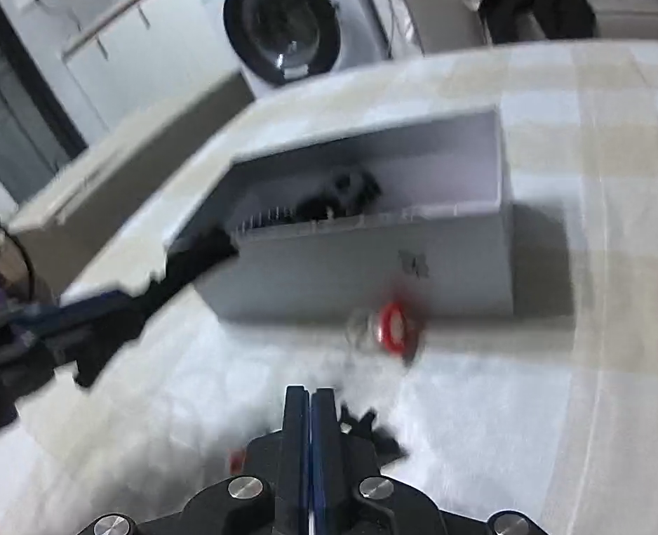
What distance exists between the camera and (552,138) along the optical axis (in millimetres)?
291

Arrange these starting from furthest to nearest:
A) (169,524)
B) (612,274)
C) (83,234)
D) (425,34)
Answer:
1. (425,34)
2. (83,234)
3. (612,274)
4. (169,524)

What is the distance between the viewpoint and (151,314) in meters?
0.169

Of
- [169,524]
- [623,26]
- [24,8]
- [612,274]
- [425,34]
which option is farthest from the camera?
[24,8]

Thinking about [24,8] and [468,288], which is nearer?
[468,288]

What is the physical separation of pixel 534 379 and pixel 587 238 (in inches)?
3.76

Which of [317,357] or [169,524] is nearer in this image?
[169,524]

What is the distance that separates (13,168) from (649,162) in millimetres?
2565

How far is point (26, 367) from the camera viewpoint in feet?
0.408

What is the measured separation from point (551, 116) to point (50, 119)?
2520 mm

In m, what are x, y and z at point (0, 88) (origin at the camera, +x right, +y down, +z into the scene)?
(-1.744, -0.997, 1.677)

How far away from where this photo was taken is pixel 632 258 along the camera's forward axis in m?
0.187

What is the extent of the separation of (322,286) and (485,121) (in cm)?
12.5

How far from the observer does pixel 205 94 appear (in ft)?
2.174

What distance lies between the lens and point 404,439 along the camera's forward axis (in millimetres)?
171

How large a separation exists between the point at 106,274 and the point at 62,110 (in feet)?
7.419

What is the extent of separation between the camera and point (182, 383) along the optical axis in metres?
0.246

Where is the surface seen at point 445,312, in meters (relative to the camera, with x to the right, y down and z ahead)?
(0.057, 0.022, 0.203)

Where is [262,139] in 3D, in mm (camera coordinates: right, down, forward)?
(-81, -158, 511)

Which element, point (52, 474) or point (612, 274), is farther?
point (52, 474)

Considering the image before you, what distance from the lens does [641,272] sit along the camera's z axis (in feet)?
0.588

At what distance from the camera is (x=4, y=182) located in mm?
1820

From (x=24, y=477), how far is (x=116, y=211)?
0.389 meters
